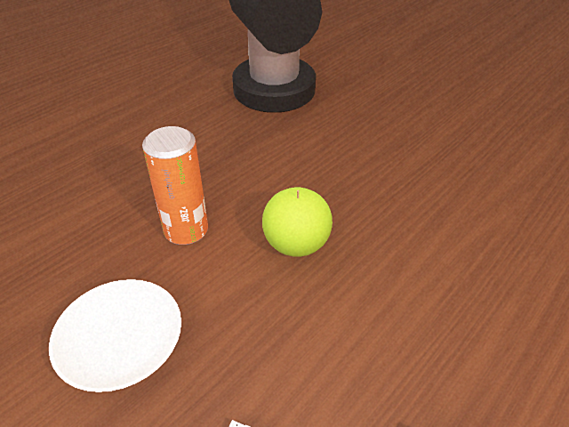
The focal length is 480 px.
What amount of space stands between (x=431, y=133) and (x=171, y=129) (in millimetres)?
412

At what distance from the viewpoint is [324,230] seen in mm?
516

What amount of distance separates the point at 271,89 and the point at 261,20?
0.12m

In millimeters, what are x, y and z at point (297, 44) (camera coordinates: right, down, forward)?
(19, -248, 709)

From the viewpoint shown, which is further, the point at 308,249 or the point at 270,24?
the point at 270,24

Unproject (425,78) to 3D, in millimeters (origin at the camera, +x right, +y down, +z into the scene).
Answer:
(249, -238, 850)

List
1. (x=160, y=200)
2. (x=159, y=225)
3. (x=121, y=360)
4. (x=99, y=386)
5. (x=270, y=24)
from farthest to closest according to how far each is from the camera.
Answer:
(x=270, y=24) > (x=159, y=225) > (x=160, y=200) > (x=121, y=360) > (x=99, y=386)

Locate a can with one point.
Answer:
(176, 183)

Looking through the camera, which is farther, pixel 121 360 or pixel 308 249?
pixel 308 249

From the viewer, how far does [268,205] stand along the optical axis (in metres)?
0.53

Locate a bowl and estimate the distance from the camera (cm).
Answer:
(115, 335), 47.2 cm

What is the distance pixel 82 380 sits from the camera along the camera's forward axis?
1.404ft

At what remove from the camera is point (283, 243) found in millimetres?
513

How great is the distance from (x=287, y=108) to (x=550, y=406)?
1.735ft

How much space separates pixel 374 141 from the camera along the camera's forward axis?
713 millimetres

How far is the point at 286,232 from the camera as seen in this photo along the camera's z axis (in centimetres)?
50.6

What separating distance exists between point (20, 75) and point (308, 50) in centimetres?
52.5

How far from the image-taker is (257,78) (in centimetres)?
76.4

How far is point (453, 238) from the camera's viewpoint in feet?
1.88
